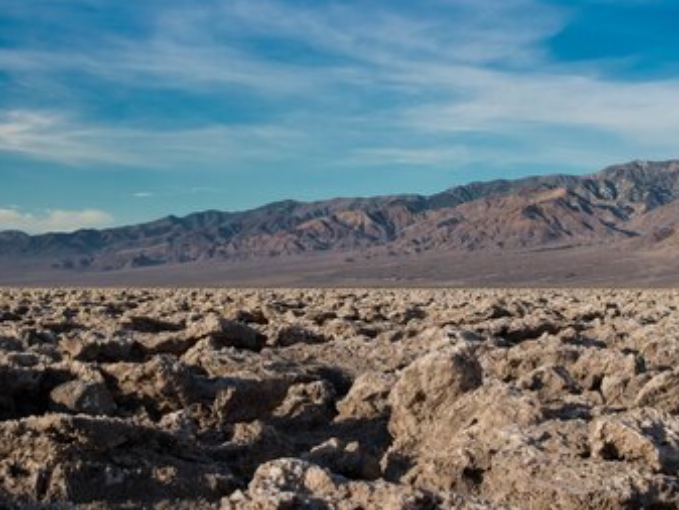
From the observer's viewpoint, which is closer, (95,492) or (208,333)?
(95,492)

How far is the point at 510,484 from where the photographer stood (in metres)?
5.76

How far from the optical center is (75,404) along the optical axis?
9.50 meters

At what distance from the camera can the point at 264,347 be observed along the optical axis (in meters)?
14.6

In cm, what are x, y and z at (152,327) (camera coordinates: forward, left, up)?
(1738, 301, -117)

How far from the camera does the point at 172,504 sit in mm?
6896

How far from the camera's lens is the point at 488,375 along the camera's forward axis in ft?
33.9

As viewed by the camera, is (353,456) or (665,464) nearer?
(665,464)

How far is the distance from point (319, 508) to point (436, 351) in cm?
400

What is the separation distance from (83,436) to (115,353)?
15.9 feet

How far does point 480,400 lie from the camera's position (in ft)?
25.9

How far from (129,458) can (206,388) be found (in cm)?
263

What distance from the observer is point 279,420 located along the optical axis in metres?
9.70

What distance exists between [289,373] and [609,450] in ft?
16.6

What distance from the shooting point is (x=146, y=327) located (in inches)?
681

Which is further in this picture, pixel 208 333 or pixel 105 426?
pixel 208 333

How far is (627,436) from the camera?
620 centimetres

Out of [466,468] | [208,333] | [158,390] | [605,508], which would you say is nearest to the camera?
[605,508]

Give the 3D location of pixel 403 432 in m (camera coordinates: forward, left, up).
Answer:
(8.59, -0.52, -1.43)

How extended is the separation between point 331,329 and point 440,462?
10.3m

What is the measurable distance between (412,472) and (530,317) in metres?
11.5

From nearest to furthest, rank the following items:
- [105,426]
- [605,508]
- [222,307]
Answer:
[605,508]
[105,426]
[222,307]

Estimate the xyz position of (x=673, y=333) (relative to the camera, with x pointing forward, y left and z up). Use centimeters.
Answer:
(1321, -420, -99)
